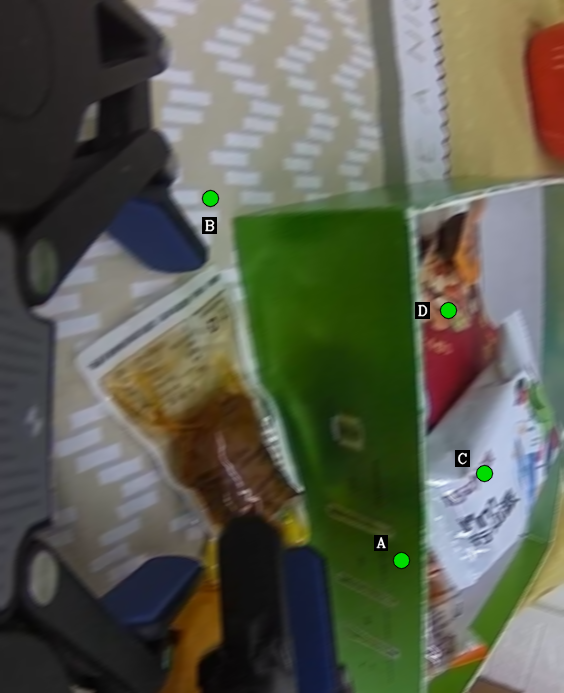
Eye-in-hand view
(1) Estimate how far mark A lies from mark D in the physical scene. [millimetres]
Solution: 108 mm
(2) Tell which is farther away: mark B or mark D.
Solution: mark D
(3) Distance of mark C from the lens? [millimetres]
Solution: 185 mm
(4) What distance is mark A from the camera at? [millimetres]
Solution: 176 mm
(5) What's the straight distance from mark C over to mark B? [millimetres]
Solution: 140 mm
